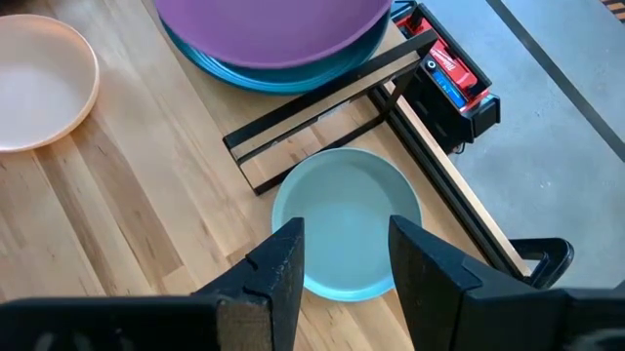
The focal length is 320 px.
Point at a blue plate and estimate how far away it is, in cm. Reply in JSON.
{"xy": [344, 190], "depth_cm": 41.5}
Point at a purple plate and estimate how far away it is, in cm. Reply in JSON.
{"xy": [270, 33], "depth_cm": 28.8}
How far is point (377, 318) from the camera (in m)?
0.383
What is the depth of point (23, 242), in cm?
36.4
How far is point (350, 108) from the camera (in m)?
0.445
